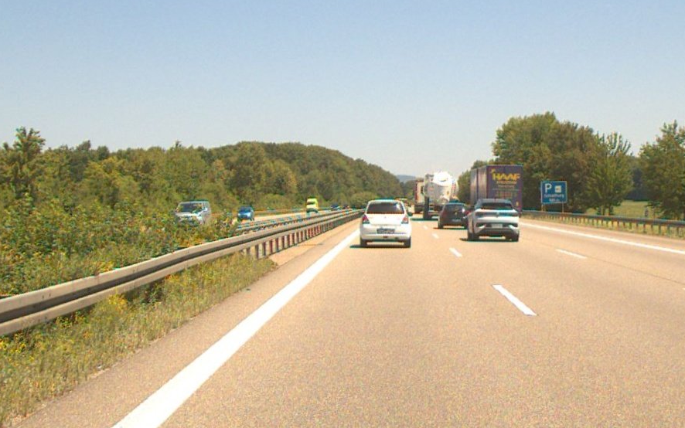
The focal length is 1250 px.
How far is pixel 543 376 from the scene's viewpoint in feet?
35.8

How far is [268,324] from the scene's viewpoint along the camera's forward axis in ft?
50.8

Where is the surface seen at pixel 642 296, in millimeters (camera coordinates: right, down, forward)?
(4896, 1287, 20155)

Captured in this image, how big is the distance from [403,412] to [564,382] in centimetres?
198

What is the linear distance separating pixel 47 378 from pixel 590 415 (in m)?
4.28

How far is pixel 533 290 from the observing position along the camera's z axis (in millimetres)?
21510

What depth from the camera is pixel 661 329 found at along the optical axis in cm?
1509

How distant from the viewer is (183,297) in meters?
17.8

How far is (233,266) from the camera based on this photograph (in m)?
24.2

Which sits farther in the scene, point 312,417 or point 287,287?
point 287,287

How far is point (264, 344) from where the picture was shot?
528 inches

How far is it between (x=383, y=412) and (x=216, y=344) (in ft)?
15.0

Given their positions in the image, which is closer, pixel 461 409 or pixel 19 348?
pixel 461 409

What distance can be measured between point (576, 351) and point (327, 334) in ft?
10.0

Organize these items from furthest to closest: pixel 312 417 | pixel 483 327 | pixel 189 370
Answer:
pixel 483 327 > pixel 189 370 > pixel 312 417

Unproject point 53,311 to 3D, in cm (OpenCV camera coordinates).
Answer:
(-264, 85, 1167)

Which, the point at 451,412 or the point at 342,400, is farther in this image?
the point at 342,400

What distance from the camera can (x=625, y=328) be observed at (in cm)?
1520

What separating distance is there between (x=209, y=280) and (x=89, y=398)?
1092 centimetres

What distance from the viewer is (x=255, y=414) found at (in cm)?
913

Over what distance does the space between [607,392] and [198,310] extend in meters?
7.97

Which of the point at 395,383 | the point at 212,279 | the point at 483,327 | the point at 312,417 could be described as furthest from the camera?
the point at 212,279

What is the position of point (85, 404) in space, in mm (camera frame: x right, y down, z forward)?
(-1926, 1366, 9575)
